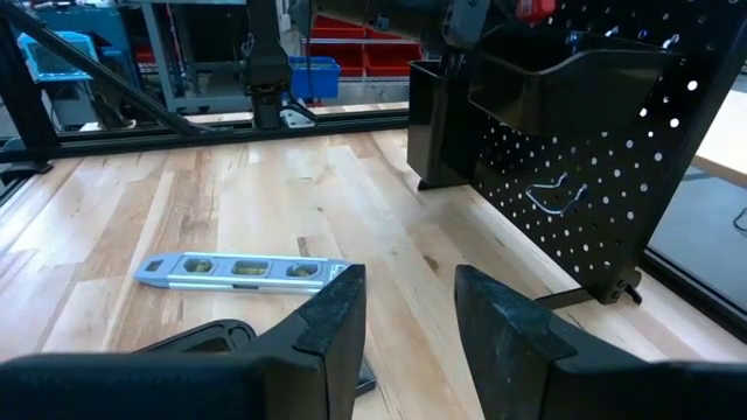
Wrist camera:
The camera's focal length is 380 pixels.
Q: Check: the blue-silver level at x=177, y=270 lies to the left of the end effector?
A: yes
Q: Is the blue-silver level at x=177, y=270 beyond where the jaws end up after a 100 mm advance along their pointing direction?
A: yes
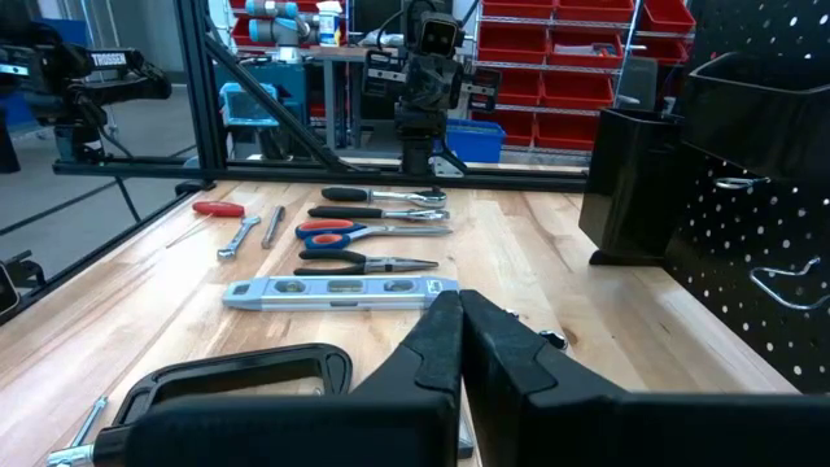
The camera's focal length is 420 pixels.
Q: Check: the scissors at x=327, y=234 lies to the left of the end effector?
A: yes
Q: Is the black-handled pliers at x=367, y=265 beyond where the jaws end up after a 200 mm advance along their pointing direction?
A: yes
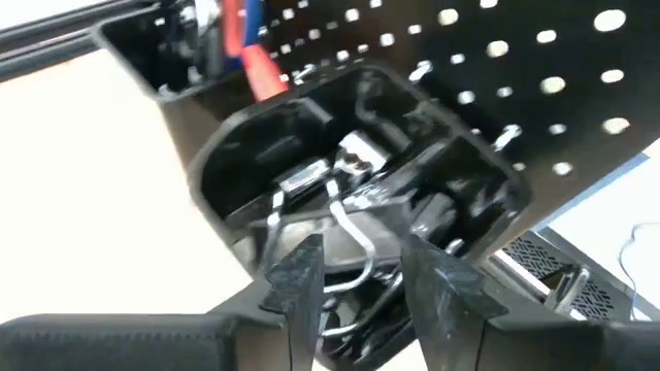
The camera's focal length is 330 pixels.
Q: Check: the peg board at x=547, y=65 lies to the left of the end effector?
A: no
Q: Is the peg board at x=547, y=65 beyond where the jaws end up after a 60 mm advance along their pointing direction?
A: no
